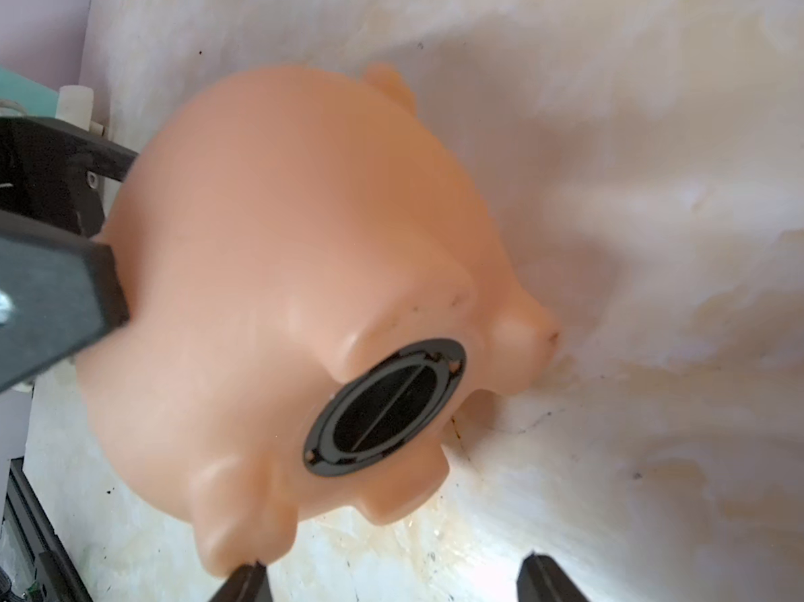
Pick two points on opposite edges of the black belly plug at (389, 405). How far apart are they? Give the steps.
Actual size ≈ 4.3 cm
Edges: (304, 463), (465, 355)
Size in the image = √((465 - 304)² + (463 - 355)²) = 194 px
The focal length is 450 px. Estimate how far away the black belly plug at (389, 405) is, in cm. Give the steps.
Distance from the camera = focal length · actual size / size in the image = 450 · 4.3 / 194 = 10.0 cm
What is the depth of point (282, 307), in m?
0.082
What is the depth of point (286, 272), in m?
0.082
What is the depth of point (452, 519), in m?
0.156
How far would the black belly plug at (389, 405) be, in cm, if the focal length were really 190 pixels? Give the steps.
Distance from the camera = focal length · actual size / size in the image = 190 · 4.3 / 194 = 4.2 cm
